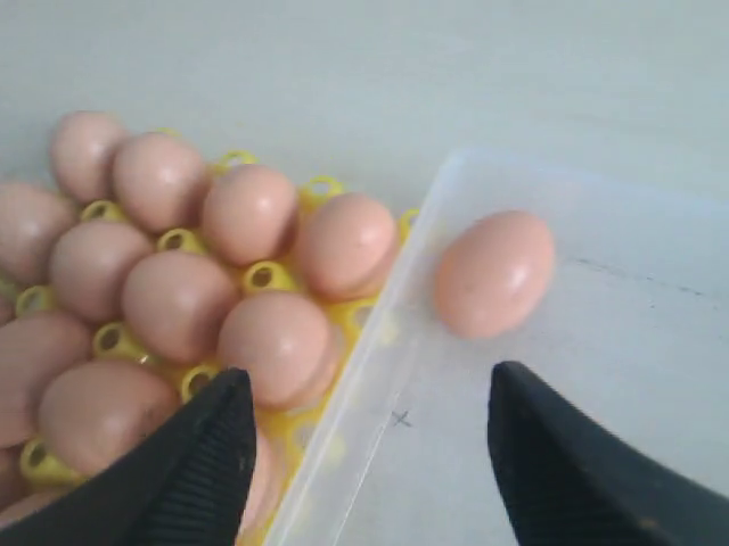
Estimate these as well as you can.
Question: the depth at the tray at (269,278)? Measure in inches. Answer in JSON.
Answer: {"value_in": 9.1}

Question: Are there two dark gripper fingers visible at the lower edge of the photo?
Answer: Yes, two dark gripper fingers are visible at the lower edge.

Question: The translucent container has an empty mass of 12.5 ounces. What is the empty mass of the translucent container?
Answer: 12.5 ounces.

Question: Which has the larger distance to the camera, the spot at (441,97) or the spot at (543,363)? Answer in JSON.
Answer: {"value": "spot at (441,97)"}

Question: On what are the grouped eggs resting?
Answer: On a yellow egg tray.

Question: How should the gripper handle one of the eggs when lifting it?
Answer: It should close slowly around the egg and apply only light, even pressure to avoid cracking the shell.

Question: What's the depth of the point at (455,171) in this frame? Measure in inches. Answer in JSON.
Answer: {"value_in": 10.1}

